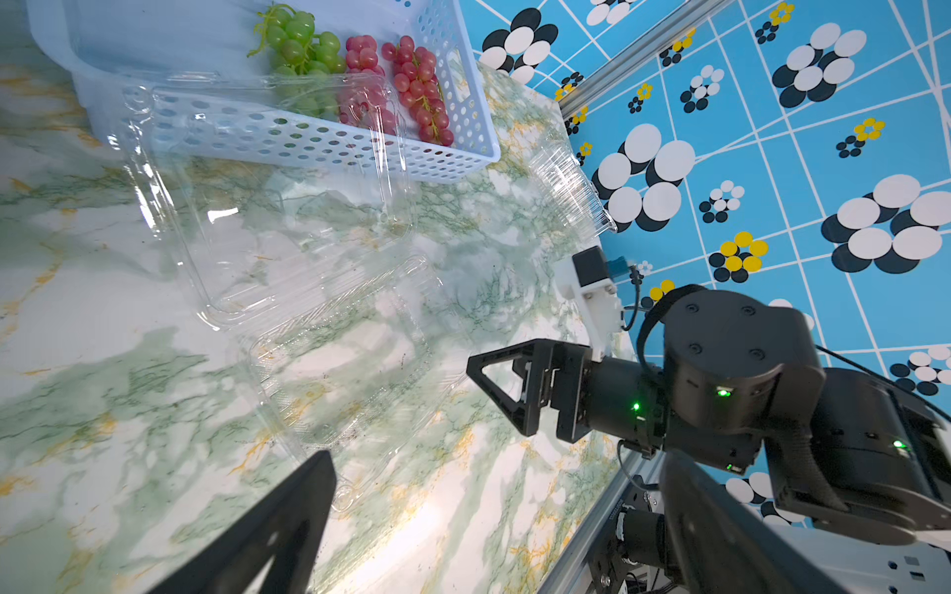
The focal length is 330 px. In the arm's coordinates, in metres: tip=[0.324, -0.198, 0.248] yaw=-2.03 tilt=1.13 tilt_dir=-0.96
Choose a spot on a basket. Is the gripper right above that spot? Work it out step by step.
Basket: at (170, 40)
Where the gripper would land: (262, 458)
Error right in the image ≈ -0.142 m
Error up in the image ≈ 0.279 m
Image right, in the arm's axes = (cos(yaw), sin(yaw)) = (cos(-2.03), sin(-2.03)) = (-0.443, -0.896)
Image up, in the arm's axes = (-sin(yaw), cos(yaw)) = (0.896, -0.443)
Move = error right × image right + error up × image up = -0.142 × (-0.443, -0.896) + 0.279 × (0.896, -0.443) = (0.313, 0.004) m
Goal = tip + move = (0.324, -0.198) + (0.313, 0.004) = (0.637, -0.194) m
Length of the move = √(0.313² + 0.004²) = 0.313 m
Lined up (within 0.02 m)? 0.313 ≥ 0.02, so no
